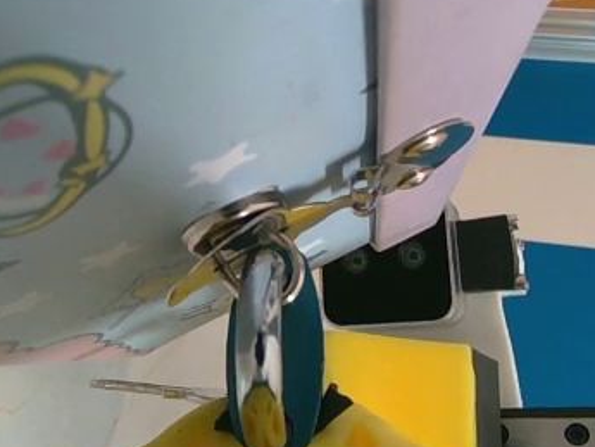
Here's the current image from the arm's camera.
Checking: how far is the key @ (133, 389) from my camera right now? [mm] 341
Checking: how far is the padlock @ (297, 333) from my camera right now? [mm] 83
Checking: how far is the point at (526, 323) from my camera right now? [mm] 656
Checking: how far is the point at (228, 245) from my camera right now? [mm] 85
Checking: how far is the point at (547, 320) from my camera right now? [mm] 656
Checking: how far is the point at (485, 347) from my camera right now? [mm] 207
